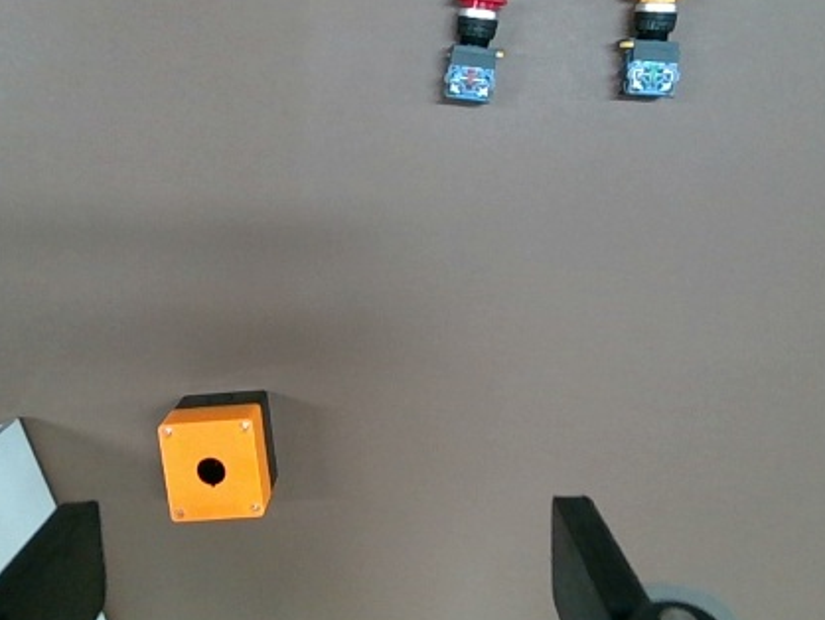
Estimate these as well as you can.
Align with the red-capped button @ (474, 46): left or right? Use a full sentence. To line up with the red-capped button @ (474, 46), the gripper must shift right.
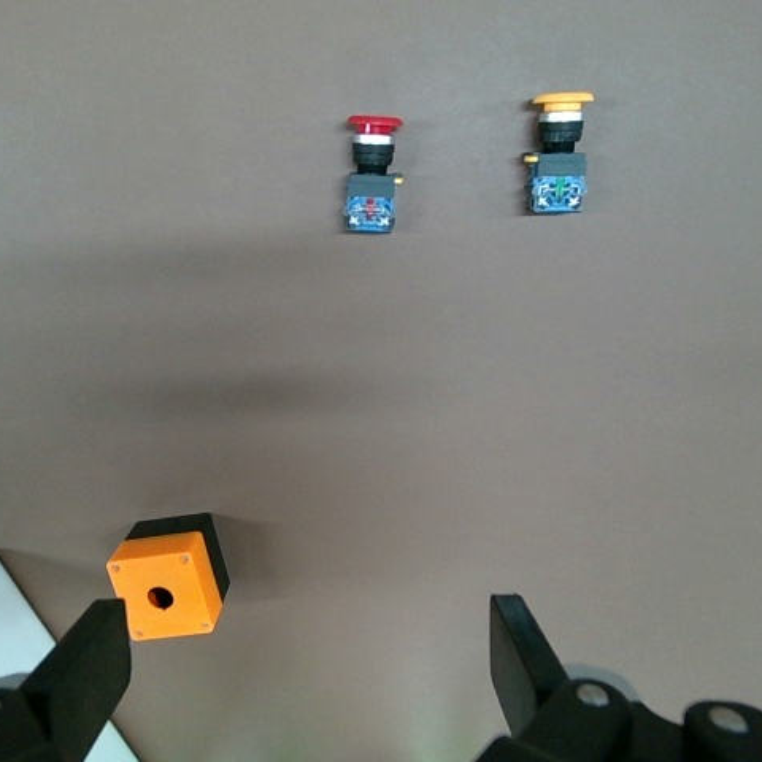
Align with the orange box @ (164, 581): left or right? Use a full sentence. To line up with the orange box @ (164, 581), the gripper must shift left.
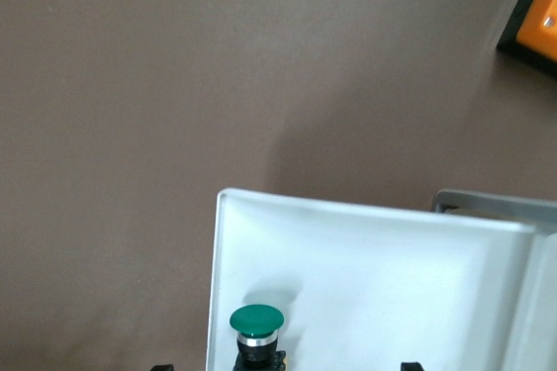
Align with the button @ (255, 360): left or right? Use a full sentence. To line up with the button @ (255, 360), the gripper must shift left.
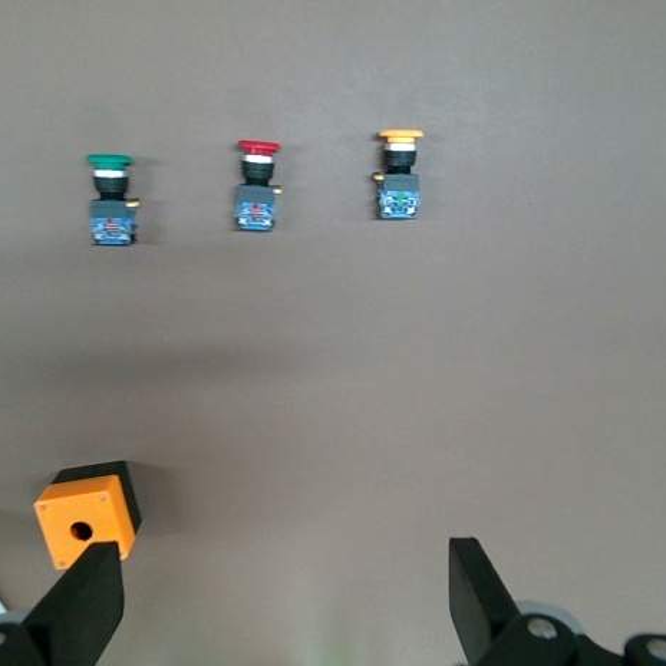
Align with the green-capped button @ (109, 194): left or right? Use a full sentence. To line up with the green-capped button @ (109, 194), the gripper must shift left.
